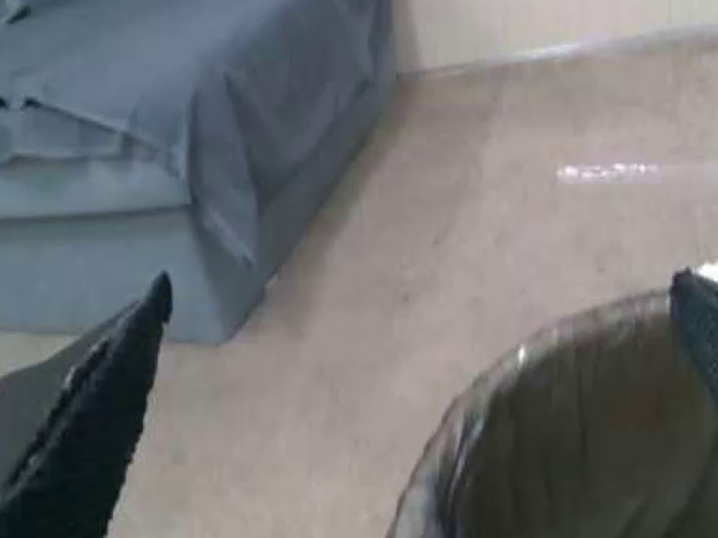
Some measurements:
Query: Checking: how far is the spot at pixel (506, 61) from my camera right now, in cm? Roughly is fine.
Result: Approx. 139 cm
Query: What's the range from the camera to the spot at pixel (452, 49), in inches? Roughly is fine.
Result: Approx. 56 in
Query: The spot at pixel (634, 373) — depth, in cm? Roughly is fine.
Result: Approx. 32 cm
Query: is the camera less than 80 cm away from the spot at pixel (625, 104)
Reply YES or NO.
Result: NO
